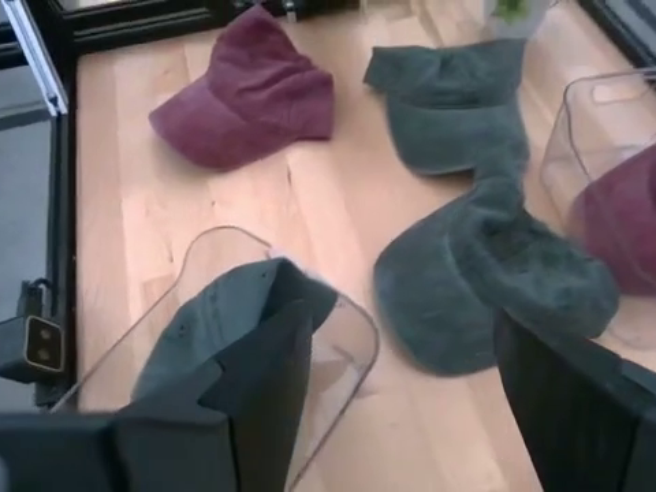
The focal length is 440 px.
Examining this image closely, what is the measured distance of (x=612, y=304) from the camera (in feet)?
1.189

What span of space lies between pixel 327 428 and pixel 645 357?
0.988 feet

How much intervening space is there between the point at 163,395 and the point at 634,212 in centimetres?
45.7

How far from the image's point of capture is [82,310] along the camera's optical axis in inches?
18.24

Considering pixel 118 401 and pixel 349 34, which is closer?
pixel 118 401

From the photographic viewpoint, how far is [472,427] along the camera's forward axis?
37.2cm

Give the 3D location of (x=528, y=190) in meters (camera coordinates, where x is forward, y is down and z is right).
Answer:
(0.478, -0.062, 0.225)

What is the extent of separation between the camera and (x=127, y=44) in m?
0.654

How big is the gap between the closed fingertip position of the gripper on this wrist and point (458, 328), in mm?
294

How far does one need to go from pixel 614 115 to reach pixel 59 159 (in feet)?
2.229

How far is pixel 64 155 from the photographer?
1.829 feet

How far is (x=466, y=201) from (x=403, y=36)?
1.083ft

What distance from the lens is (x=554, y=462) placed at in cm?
8.1

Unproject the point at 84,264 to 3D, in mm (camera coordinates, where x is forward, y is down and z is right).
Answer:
(489, 19, -253)

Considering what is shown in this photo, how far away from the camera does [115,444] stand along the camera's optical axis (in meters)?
0.036

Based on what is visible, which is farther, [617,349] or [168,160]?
[168,160]

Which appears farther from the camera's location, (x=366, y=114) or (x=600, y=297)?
(x=366, y=114)

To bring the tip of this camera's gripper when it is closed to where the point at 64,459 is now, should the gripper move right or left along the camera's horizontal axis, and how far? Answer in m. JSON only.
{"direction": "left", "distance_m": 0.042}

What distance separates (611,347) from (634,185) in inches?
6.26

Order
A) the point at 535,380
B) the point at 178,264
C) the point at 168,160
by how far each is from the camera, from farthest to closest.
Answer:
1. the point at 168,160
2. the point at 178,264
3. the point at 535,380

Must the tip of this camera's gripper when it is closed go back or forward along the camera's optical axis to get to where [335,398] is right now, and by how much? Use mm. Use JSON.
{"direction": "forward", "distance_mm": 288}

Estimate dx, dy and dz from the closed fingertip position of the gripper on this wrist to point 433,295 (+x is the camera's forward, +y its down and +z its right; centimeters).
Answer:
(28.1, 2.6, 7.4)

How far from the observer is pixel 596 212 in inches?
16.70

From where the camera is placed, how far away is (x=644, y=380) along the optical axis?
0.203 feet

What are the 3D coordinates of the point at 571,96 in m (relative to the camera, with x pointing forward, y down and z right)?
(0.541, -0.193, 0.315)

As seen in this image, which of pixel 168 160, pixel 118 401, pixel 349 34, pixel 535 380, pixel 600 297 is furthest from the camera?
pixel 349 34

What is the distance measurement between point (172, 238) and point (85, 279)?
3.72 inches
